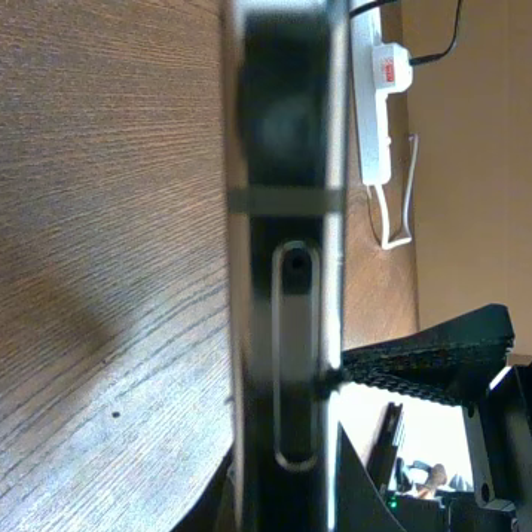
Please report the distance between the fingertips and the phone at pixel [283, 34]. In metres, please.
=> That's about 0.074 metres.
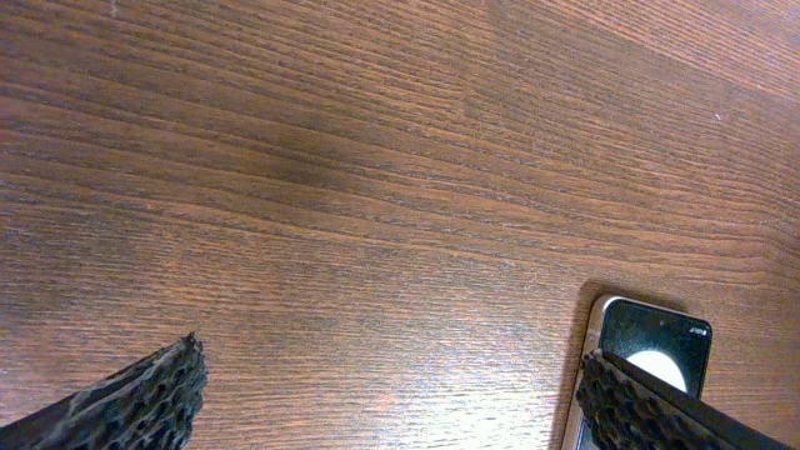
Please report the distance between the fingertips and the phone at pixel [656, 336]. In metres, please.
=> That's about 0.145 metres.
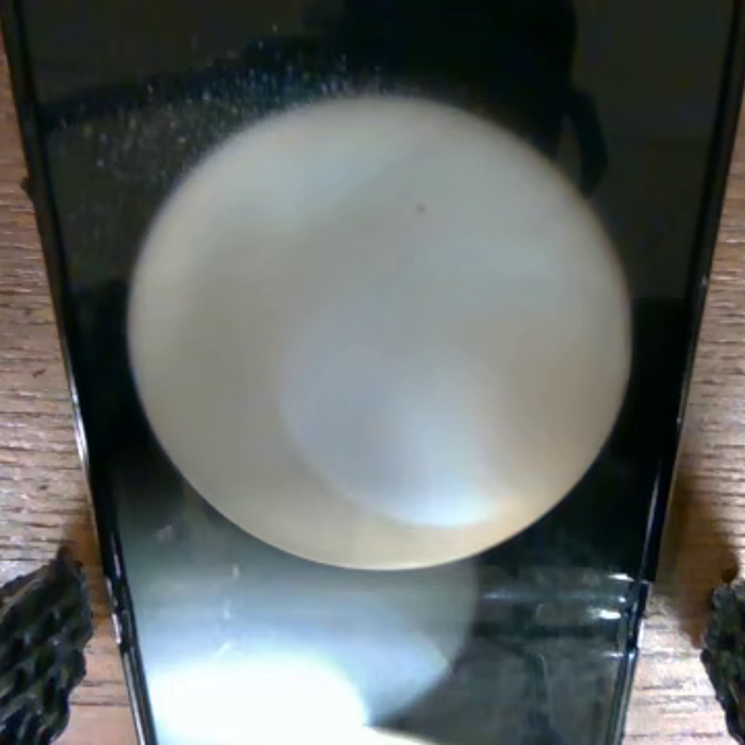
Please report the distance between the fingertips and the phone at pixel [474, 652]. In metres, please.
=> That's about 0.013 metres.
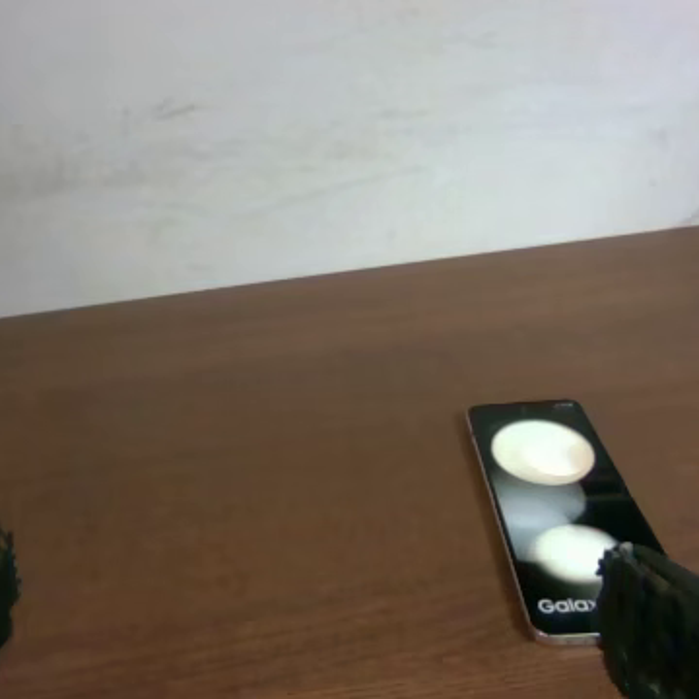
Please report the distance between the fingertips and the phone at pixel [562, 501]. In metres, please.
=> That's about 0.268 metres.
